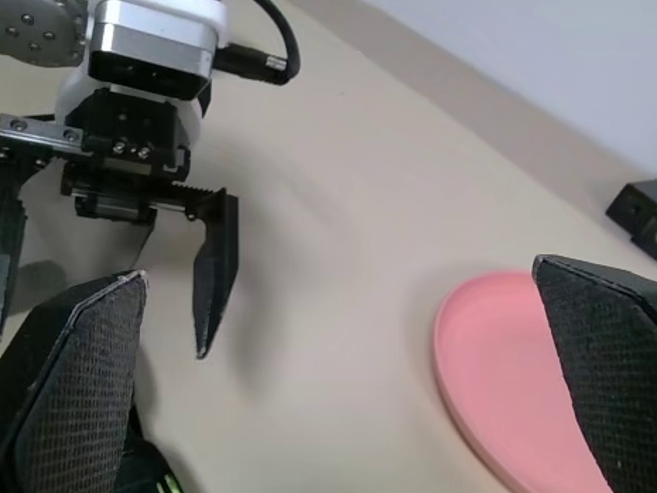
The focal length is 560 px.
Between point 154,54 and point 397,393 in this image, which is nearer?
point 154,54

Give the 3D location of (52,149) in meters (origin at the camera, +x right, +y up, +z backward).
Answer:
(-0.108, 0.038, -0.211)

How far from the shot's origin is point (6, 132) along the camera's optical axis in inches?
7.95

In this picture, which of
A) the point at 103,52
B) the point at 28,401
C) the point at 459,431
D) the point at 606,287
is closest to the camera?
the point at 28,401

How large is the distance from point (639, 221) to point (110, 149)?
512mm

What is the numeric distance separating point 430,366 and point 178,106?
208 mm

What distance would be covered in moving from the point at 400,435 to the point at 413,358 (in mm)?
56

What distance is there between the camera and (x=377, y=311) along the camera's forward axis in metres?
0.359

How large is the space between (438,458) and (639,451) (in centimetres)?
22.9

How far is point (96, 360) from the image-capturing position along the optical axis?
0.075 metres

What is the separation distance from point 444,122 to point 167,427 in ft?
1.621

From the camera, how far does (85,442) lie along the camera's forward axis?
6.9cm

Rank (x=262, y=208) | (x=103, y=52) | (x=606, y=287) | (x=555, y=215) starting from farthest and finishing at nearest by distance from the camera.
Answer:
(x=555, y=215), (x=262, y=208), (x=103, y=52), (x=606, y=287)

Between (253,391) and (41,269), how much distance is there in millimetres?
131

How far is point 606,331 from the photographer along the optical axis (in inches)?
3.25

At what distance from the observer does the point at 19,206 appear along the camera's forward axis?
21.6 centimetres

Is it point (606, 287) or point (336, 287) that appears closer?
point (606, 287)

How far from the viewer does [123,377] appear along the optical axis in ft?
0.279

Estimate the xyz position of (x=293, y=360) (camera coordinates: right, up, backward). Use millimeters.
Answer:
(-20, -64, -309)

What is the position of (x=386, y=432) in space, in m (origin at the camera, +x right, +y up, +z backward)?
(0.030, -0.097, -0.291)

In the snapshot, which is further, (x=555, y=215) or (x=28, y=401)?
(x=555, y=215)

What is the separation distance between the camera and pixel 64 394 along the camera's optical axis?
6.4cm

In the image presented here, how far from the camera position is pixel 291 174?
45.6cm
